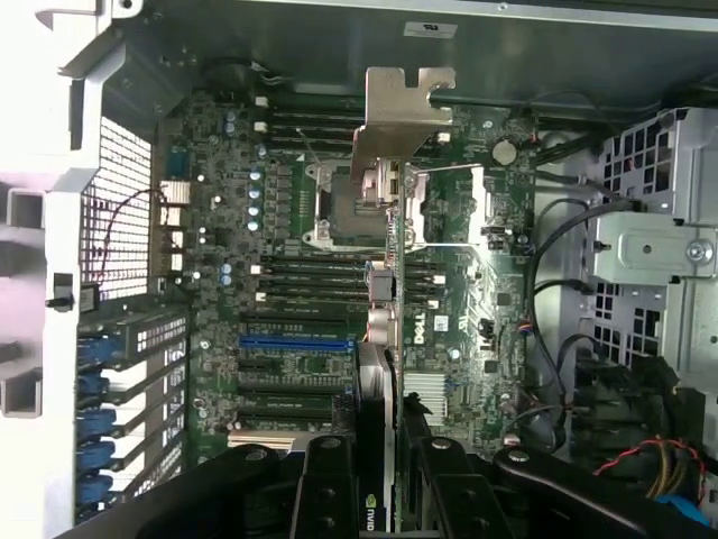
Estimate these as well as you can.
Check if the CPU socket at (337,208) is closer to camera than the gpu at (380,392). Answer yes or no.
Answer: no
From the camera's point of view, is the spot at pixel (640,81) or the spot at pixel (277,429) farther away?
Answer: spot at pixel (277,429)
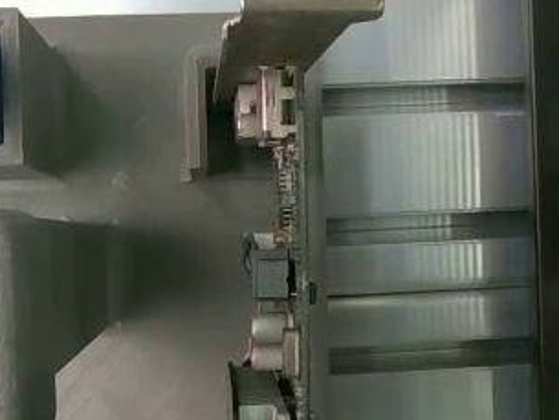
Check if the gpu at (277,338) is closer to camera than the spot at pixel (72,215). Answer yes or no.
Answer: yes
